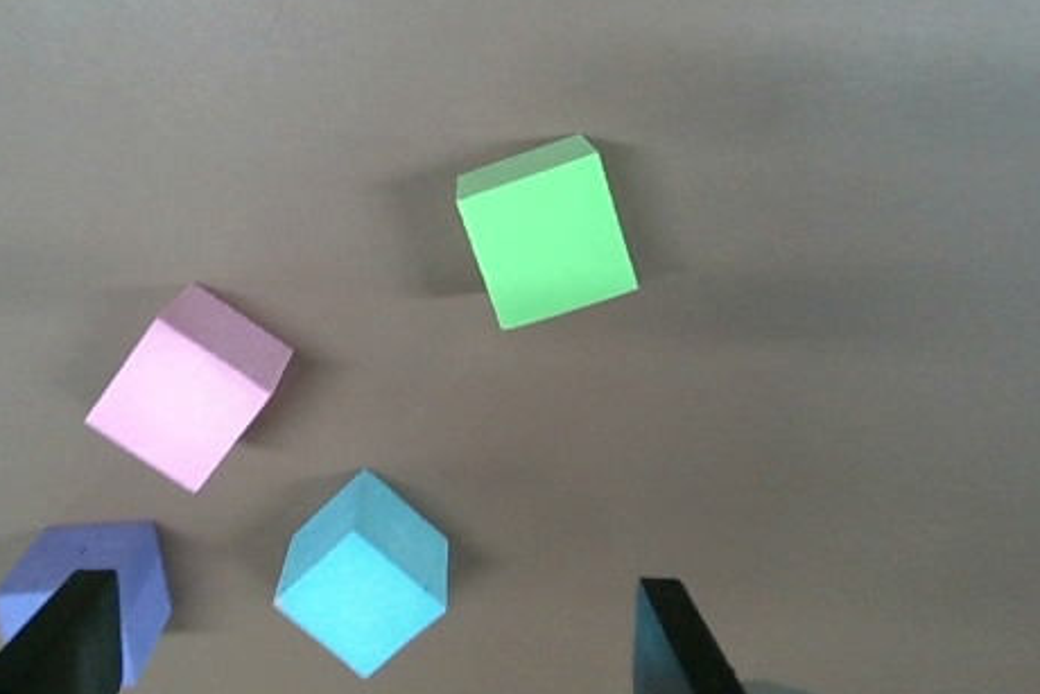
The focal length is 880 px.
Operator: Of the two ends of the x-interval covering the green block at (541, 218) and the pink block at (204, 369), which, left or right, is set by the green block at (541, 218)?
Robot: right
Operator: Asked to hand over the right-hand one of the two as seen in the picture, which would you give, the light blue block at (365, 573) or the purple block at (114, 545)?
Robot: the light blue block
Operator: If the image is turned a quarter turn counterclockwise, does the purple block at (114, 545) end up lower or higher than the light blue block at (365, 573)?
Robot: lower
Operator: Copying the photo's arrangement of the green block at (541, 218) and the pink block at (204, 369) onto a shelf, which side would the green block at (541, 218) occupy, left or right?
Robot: right
